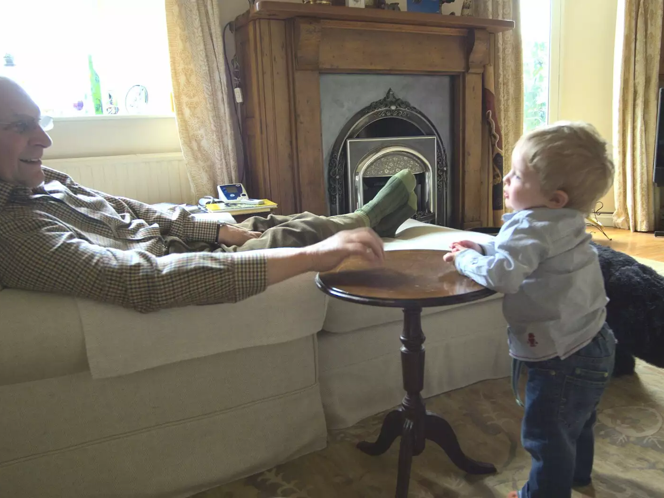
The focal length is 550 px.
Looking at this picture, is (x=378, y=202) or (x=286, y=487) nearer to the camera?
(x=286, y=487)

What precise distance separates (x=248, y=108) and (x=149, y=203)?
725 millimetres

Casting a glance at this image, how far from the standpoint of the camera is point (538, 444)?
3.69 feet

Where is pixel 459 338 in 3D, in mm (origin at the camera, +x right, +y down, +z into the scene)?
(425, 300, 1822)

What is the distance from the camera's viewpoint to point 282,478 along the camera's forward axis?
1413 millimetres

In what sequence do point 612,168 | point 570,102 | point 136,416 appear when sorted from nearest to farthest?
1. point 612,168
2. point 136,416
3. point 570,102

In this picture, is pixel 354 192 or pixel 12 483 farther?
pixel 354 192

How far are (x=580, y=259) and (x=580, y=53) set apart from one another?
3.92m

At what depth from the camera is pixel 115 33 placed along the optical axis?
287 centimetres

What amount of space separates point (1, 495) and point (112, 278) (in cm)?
54

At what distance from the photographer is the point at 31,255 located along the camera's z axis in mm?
1190

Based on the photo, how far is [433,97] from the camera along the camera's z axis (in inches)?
128

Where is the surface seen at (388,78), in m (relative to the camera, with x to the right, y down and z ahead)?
(0.32, -0.96, 3.07)

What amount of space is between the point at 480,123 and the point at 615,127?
147 cm

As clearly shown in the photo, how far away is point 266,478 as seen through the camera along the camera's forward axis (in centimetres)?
142

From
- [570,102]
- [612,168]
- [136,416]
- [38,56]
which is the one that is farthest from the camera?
[570,102]

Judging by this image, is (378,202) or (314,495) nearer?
(314,495)

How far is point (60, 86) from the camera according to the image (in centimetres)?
281

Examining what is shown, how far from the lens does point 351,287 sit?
3.72 ft

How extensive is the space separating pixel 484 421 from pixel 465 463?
0.27 m

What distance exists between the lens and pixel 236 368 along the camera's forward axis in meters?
1.38

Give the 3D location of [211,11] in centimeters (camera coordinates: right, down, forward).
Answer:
(-60, -119, 277)

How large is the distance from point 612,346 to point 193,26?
2429 mm
